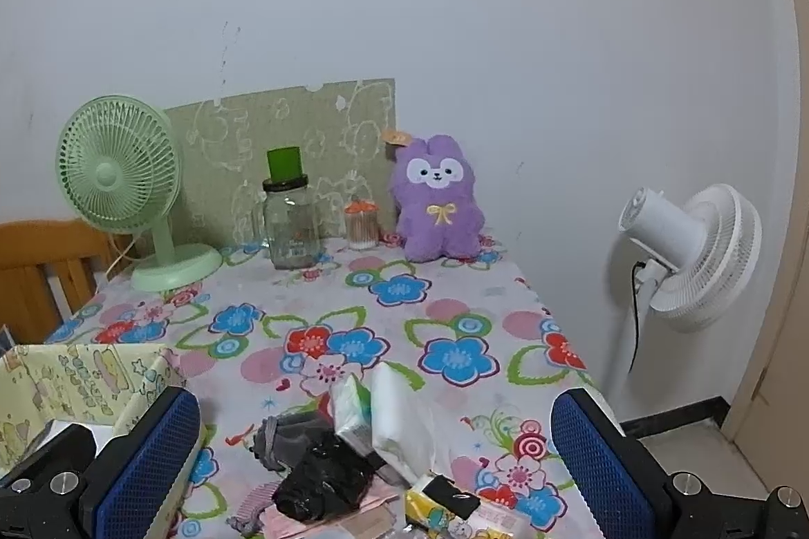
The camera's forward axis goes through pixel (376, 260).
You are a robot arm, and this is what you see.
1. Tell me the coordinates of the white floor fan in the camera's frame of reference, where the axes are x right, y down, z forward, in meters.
(0.574, -0.046, 0.571)
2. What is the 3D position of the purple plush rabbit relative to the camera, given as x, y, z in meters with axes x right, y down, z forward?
(0.094, -0.150, 0.660)
